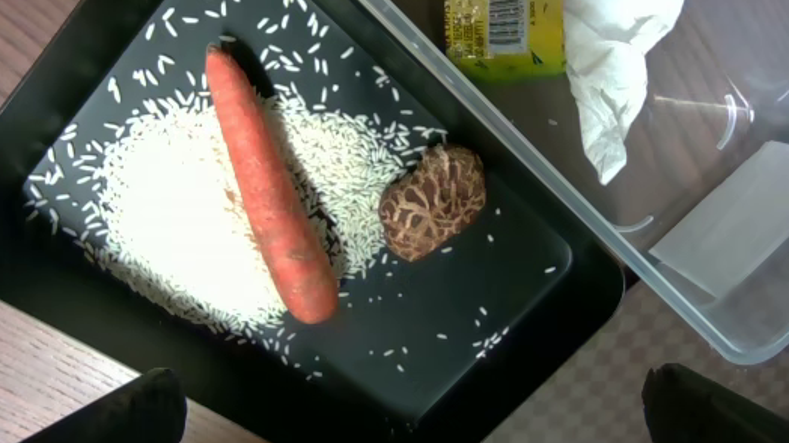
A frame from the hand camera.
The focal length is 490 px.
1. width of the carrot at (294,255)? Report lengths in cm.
Just about 2.3cm.
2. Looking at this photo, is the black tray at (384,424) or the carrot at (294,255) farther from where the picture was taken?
Probably the black tray.
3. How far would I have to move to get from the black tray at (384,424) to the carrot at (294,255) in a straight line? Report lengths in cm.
Just about 14.3cm.
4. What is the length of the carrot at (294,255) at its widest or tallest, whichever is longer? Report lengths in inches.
close to 5.2in
